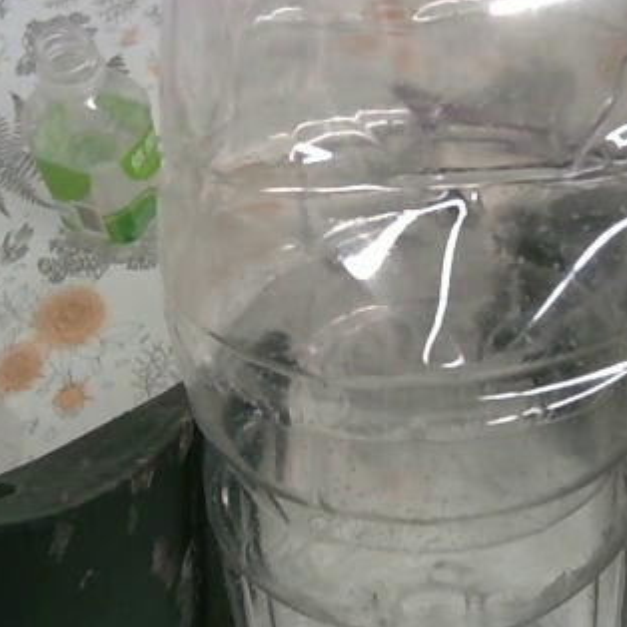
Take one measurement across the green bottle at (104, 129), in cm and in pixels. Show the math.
Actual size ≈ 6.4 cm
Endpoints: (29, 144), (150, 120)
Size in the image = √((150 − 29)² + (144 − 120)²) = 123 px
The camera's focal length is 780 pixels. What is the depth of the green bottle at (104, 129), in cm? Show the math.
Distance from the camera = focal length × actual size ÷ size in the image = 780 × 6.4 ÷ 123 = 40.6 cm
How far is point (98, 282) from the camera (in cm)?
49.1
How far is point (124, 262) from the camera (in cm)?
50.1
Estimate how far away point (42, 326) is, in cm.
47.0
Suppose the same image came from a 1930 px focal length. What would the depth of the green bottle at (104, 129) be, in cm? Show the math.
Distance from the camera = focal length × actual size ÷ size in the image = 1930 × 6.4 ÷ 123 = 100.4 cm
